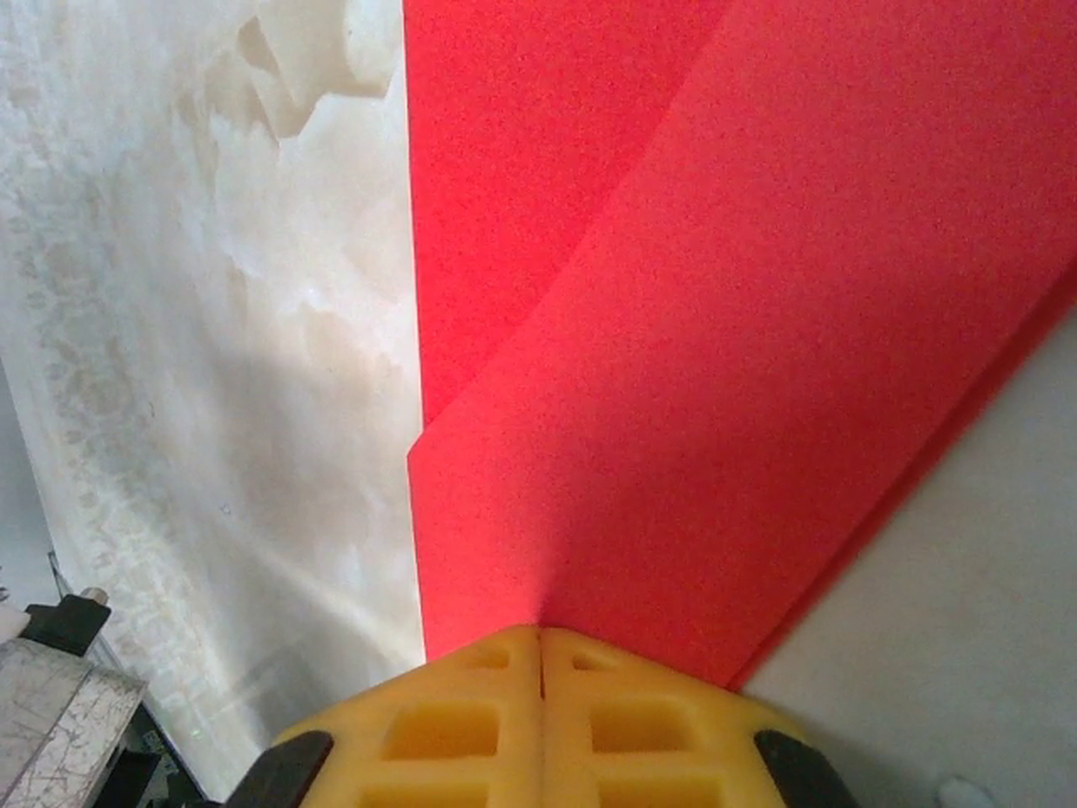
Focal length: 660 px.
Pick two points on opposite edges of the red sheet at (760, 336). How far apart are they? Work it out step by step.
True span ≈ 3.9 cm
Opposite edges: (596, 218), (930, 459)
Span in pixels = √((930 - 596)² + (459 - 218)²) = 412 px
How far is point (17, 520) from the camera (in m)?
0.551
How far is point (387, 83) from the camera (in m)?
0.089
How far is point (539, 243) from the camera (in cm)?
7.7
